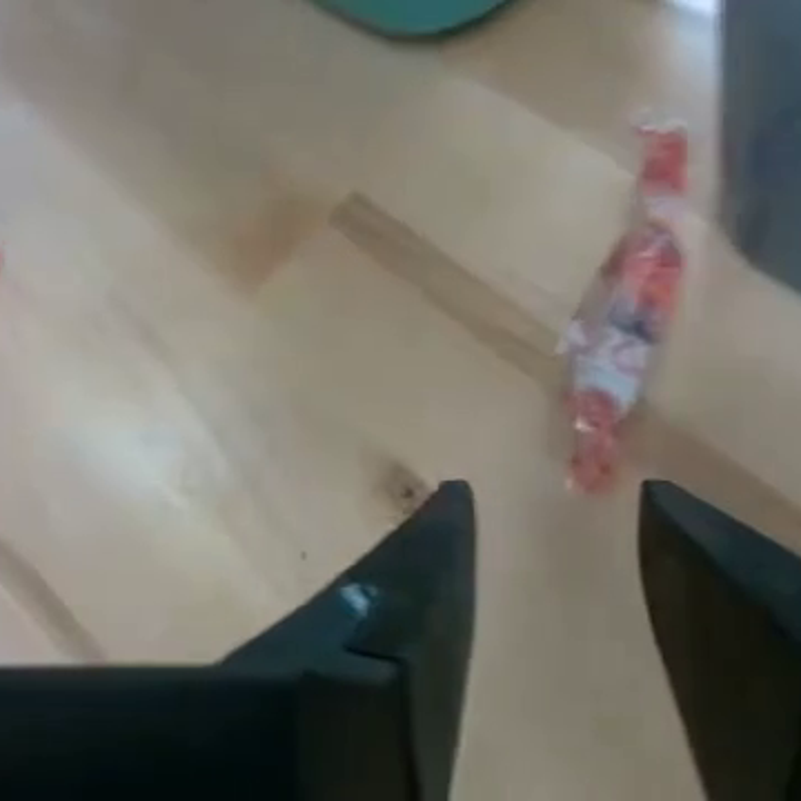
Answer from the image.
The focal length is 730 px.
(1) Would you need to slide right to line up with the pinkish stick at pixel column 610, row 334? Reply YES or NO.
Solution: YES
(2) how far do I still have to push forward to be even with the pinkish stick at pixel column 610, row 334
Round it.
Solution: 6 cm
